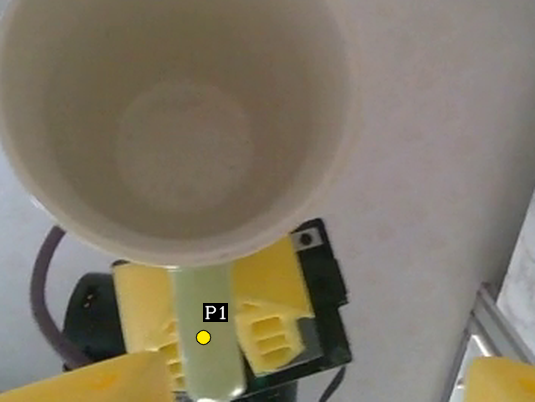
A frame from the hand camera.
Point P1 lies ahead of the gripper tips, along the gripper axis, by 3.9cm.
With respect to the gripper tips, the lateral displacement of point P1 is 2.7cm to the left.
